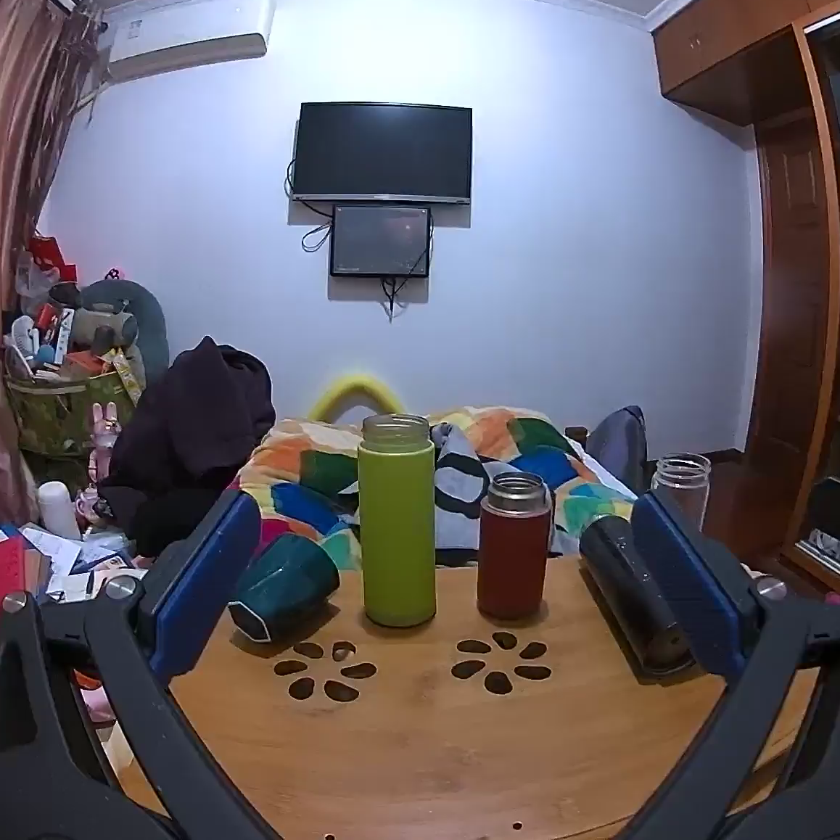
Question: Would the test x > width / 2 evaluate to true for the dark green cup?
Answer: no

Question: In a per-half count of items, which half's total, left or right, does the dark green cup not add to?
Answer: right

